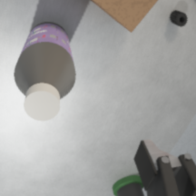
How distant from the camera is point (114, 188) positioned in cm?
54.1

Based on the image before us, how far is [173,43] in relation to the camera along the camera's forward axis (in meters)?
0.36

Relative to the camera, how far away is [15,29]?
0.956ft

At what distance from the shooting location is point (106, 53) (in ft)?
1.13

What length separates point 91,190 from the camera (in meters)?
0.55

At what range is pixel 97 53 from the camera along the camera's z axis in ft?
1.11

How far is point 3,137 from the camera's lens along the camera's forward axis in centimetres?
40.2
